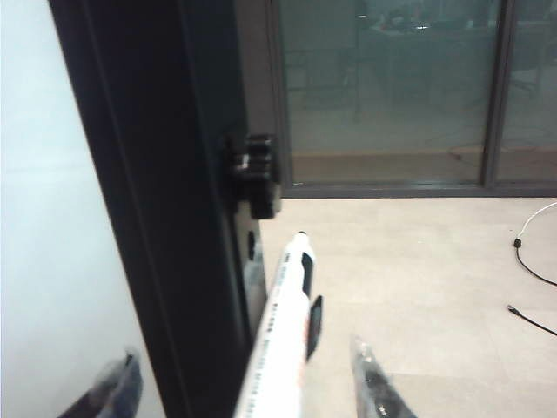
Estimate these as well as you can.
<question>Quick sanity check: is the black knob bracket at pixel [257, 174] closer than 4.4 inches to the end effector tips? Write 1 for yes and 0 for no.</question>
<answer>1</answer>
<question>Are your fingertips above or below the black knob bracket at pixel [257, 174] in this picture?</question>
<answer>below</answer>
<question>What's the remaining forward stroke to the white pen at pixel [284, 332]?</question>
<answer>1.3 centimeters</answer>
